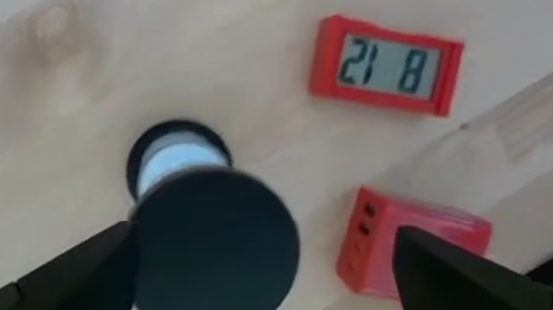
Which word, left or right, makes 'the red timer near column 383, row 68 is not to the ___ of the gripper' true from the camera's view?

Left.

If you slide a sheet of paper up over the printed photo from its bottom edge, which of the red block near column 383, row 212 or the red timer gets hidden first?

The red block.

